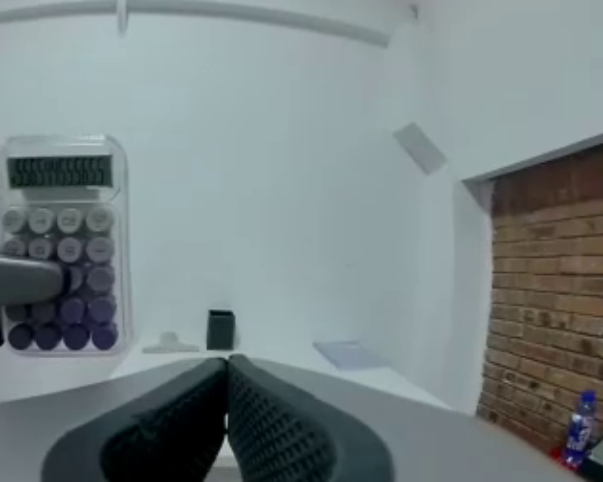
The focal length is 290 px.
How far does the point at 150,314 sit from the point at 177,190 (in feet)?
1.586

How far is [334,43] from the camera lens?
4.031 feet

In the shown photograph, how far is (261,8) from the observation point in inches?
42.15

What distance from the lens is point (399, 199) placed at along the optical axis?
4.199 ft

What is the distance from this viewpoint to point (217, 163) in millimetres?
1049

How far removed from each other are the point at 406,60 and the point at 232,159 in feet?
2.984

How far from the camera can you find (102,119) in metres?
0.908

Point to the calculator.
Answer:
[60, 249]

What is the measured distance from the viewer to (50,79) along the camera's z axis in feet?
2.709

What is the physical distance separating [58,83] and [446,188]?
1728 millimetres

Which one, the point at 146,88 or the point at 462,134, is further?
the point at 462,134

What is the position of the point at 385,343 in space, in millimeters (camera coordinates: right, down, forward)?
(366, 432, 1241)

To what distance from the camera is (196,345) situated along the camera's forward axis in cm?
94.3

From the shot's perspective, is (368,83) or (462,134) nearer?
(462,134)

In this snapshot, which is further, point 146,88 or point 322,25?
point 322,25

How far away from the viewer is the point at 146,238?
96.1 cm

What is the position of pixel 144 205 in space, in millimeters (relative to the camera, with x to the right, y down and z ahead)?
(-578, -127, 960)

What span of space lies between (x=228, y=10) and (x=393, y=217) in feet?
3.898
